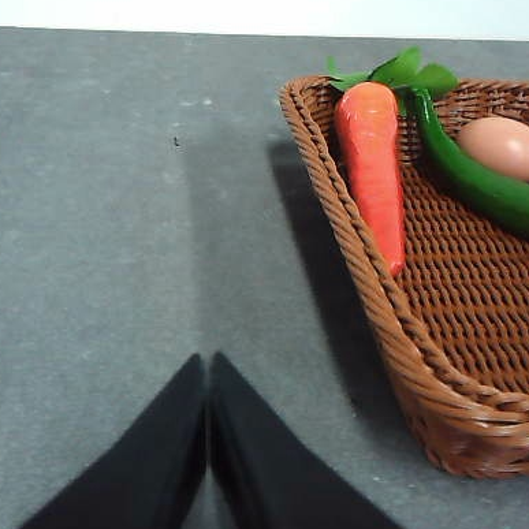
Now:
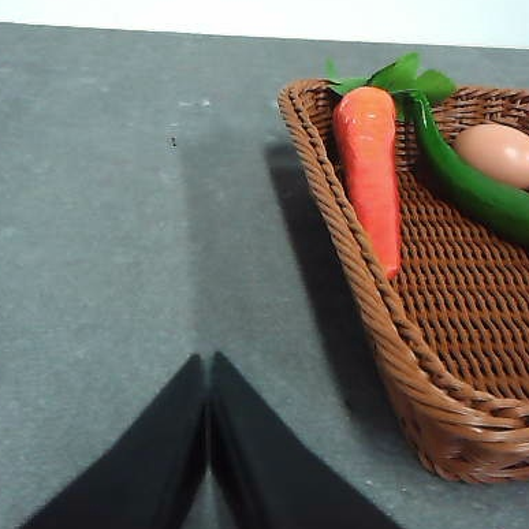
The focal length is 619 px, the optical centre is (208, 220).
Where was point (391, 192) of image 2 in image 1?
[394, 187]
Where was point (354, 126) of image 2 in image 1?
[356, 122]
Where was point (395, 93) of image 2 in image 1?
[397, 88]
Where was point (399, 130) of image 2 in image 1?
[402, 125]
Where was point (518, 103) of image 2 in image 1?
[521, 95]
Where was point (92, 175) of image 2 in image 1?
[94, 177]
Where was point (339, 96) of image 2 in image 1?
[340, 92]
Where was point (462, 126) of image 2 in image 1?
[465, 120]
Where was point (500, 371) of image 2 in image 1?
[507, 365]
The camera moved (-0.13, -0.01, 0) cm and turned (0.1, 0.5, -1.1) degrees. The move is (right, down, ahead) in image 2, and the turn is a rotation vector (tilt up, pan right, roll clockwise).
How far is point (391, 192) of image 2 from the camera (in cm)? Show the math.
Match in image 1: (394, 187)
Lens distortion: small
With the camera's turn undone = (394, 187) rotated by (-0.1, -0.5, 1.1) degrees = (389, 192)
Parallax in x = 389 − 391 = -2 px, too small to triangulate
Estimated depth ≈ 34.6 cm
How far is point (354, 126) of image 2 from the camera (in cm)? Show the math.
Match in image 1: (356, 122)
Lens distortion: small
With the camera's turn undone = (356, 122) rotated by (-0.1, -0.5, 1.1) degrees = (352, 126)
Parallax in x = 352 − 354 = -2 px, too small to triangulate
Estimated depth ≈ 37.5 cm
